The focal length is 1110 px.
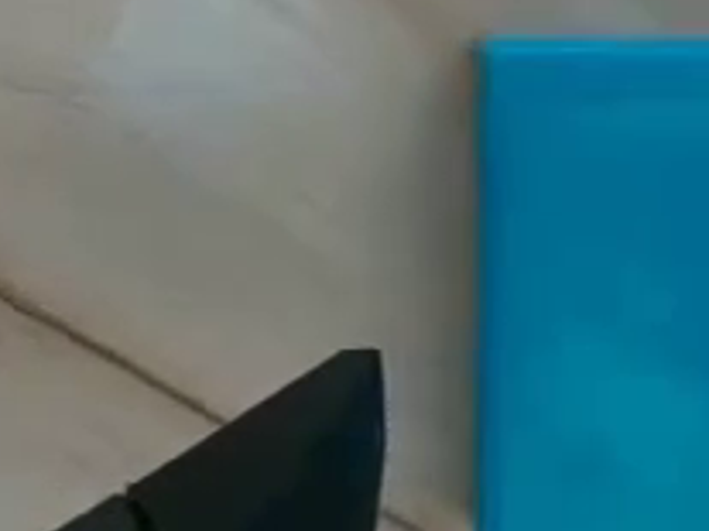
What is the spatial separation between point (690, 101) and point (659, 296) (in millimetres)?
22

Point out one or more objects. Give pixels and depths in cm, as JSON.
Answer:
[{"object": "teal rectangular block", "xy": [645, 310], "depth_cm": 11.9}]

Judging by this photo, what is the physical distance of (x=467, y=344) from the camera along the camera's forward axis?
0.452 ft

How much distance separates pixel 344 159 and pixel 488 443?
0.037 meters

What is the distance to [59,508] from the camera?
0.480 feet

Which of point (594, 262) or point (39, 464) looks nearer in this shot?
point (594, 262)

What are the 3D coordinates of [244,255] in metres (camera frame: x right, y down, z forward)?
(-0.012, -0.001, 0.136)

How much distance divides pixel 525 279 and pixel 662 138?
0.069 ft

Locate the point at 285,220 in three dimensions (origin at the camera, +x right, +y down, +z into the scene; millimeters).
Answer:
(-7, -5, 134)

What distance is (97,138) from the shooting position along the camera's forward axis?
13.2 cm

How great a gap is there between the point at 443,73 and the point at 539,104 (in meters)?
0.018

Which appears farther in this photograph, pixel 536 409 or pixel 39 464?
pixel 39 464

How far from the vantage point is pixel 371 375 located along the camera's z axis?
104mm

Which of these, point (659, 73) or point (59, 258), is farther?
point (59, 258)

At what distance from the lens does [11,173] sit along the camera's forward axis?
0.439ft

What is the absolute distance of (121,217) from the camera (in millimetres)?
135

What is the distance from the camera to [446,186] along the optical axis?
0.433ft

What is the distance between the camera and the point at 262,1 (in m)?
0.127
